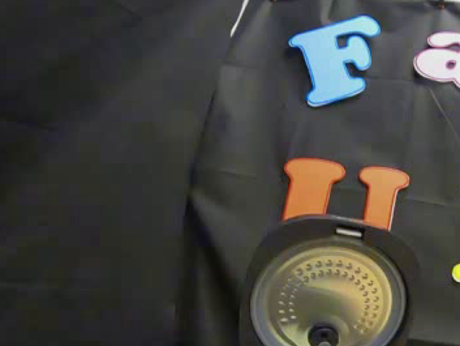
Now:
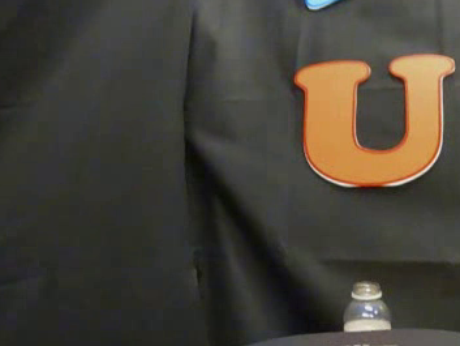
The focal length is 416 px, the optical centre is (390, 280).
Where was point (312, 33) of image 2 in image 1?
[306, 127]
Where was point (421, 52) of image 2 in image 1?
[386, 165]
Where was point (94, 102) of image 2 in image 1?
[125, 148]
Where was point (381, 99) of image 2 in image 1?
[347, 199]
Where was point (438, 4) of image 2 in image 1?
[409, 122]
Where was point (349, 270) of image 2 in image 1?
hidden
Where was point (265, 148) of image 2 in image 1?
[250, 220]
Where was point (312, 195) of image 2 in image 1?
hidden
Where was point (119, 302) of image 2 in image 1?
[107, 318]
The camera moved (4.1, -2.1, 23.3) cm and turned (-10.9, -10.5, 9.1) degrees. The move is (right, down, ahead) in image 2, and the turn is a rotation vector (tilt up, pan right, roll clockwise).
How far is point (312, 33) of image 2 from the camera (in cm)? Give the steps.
Match in image 1: (306, 127)
Lens distortion: too large to triangulate
Depth ≈ 70.9 cm
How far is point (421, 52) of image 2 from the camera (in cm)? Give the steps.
Match in image 1: (386, 165)
Lens distortion: too large to triangulate
Depth ≈ 68.1 cm
